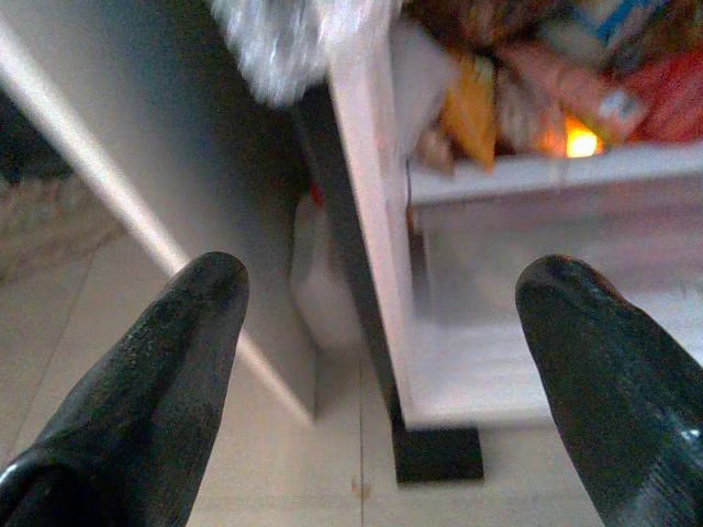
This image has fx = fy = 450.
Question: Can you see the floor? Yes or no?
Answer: yes

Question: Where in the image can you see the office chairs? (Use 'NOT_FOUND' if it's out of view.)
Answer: NOT_FOUND

